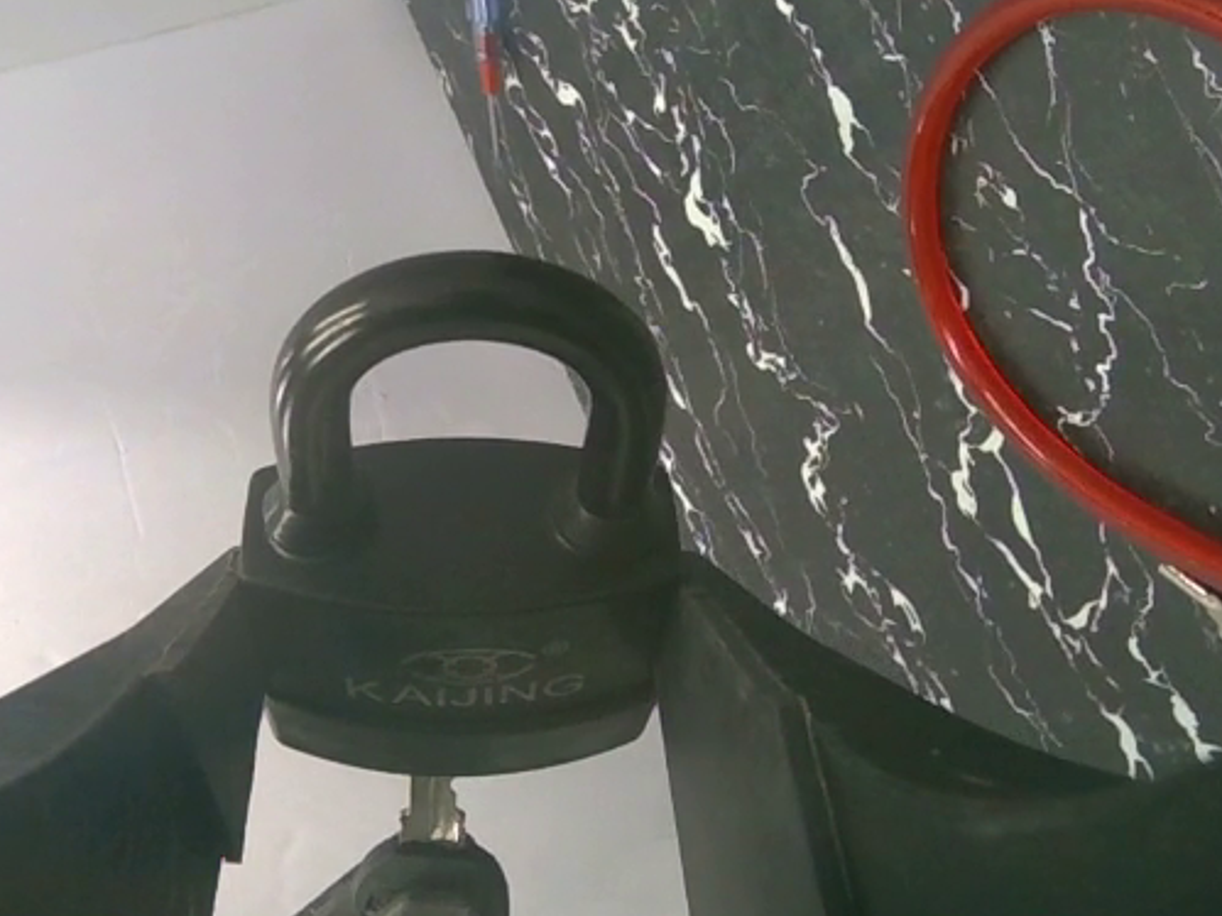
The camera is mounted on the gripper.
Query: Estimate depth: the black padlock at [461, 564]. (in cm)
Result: 13.0 centimetres
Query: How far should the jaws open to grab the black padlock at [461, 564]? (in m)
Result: 0.055 metres
